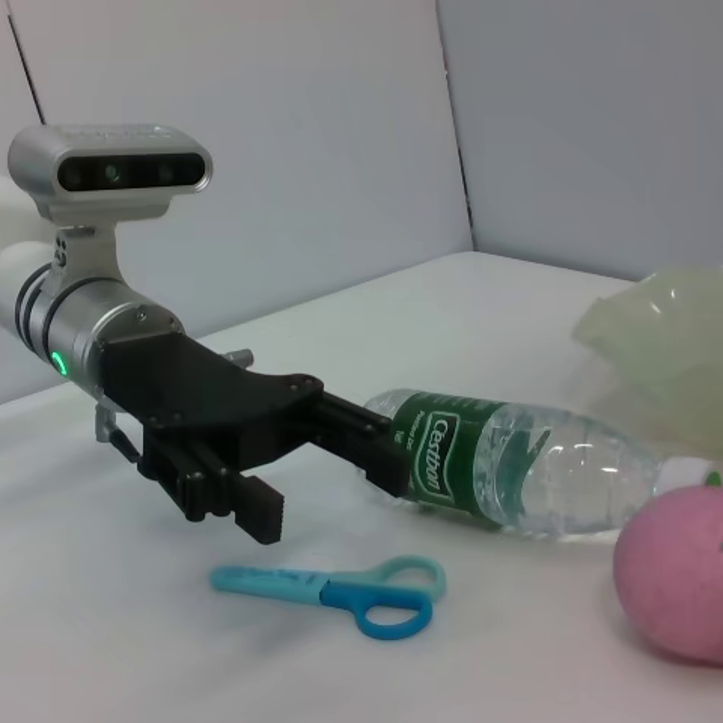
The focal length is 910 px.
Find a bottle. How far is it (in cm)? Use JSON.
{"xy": [514, 460], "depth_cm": 42.7}
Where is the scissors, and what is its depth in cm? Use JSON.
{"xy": [341, 589], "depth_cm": 42.9}
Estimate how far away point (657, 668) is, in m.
0.345
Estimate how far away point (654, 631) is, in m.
0.335
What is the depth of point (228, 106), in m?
0.884
